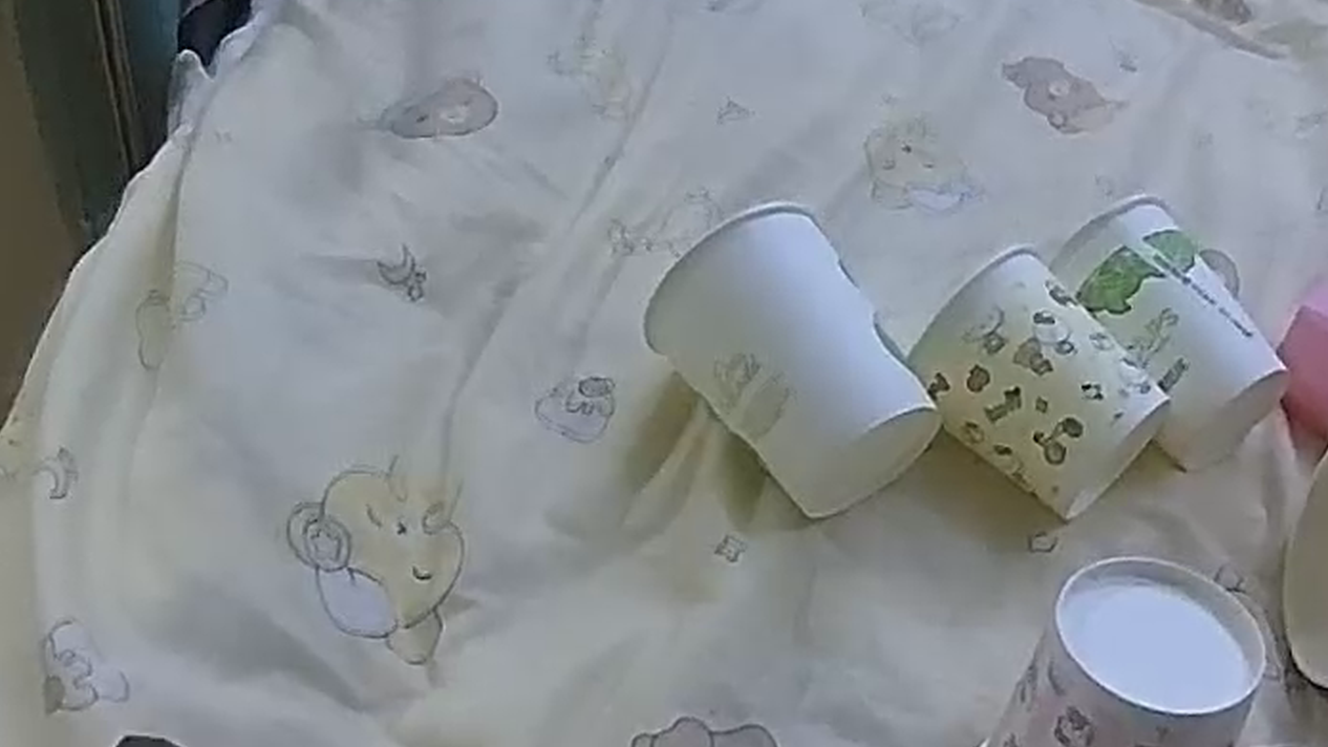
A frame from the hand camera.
**Question:** How wide must the gripper open to fit around the green-print cup at (1034,386) in centimeters?
**Answer:** Close to 7.6 centimetres.

**Question:** Quick question, how long is the white cup at (769,325) in centimeters?
**Answer:** I'd put the white cup at (769,325) at 9.5 centimetres.

**Question:** For a two-finger grasp, how wide is the white cup at (769,325) in centimeters?
**Answer:** Approximately 5.9 centimetres.

